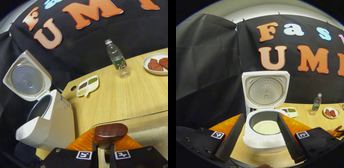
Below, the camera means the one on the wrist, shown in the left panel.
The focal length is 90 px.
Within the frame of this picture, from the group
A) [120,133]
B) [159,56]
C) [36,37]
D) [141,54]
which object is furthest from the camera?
[36,37]

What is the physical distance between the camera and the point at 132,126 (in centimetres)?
21.0

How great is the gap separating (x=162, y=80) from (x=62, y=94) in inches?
28.59

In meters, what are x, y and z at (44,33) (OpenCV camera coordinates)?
(-0.387, -0.511, 0.626)

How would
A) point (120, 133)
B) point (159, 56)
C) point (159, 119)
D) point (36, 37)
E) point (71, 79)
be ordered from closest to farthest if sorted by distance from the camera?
point (120, 133), point (159, 119), point (159, 56), point (36, 37), point (71, 79)

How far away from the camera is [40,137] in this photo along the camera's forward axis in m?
0.174

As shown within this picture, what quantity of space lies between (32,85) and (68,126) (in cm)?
33.0

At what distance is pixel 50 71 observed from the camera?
3.334ft

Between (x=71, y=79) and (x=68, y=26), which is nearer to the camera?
(x=68, y=26)

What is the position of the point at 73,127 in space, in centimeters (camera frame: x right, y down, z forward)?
(-4.8, 19.2, 32.1)

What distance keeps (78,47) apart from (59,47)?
18.2 centimetres

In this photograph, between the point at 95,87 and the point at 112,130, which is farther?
the point at 95,87

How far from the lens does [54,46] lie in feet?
2.404

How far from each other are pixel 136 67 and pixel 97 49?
35.3cm

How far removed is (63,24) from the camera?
0.541 meters

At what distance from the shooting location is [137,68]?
0.417 meters

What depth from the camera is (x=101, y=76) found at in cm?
60.3

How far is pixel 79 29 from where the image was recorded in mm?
555

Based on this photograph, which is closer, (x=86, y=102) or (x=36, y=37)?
(x=86, y=102)

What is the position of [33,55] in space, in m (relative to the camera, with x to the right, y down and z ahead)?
(-0.603, -0.366, 0.882)

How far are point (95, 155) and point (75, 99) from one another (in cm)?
51.1

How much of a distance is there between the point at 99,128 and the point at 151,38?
0.689 m

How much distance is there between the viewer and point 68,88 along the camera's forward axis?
2.565 ft
